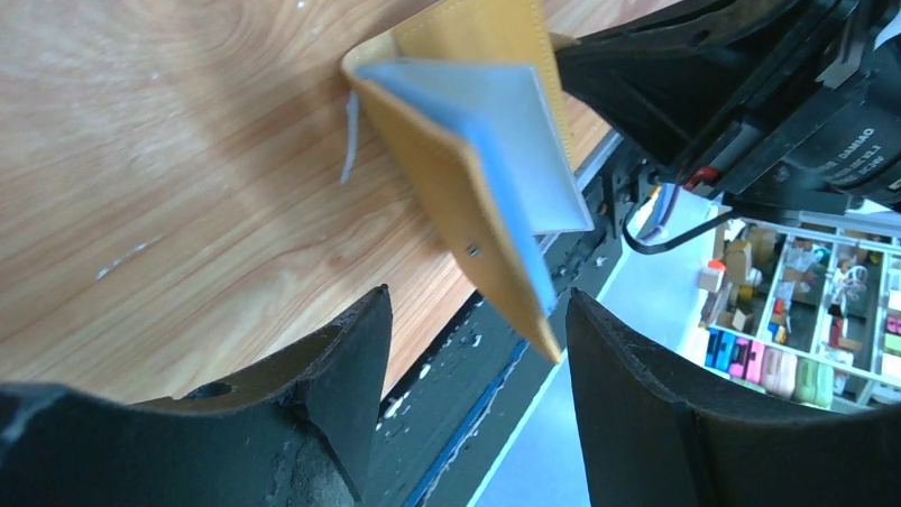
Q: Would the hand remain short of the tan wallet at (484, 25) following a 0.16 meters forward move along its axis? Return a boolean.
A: False
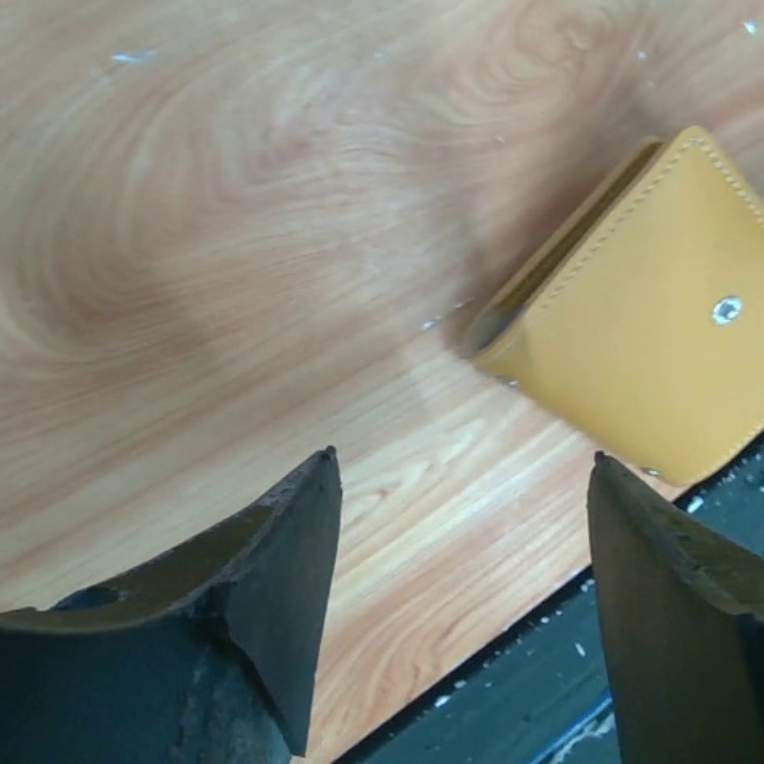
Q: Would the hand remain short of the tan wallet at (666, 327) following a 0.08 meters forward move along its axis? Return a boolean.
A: False
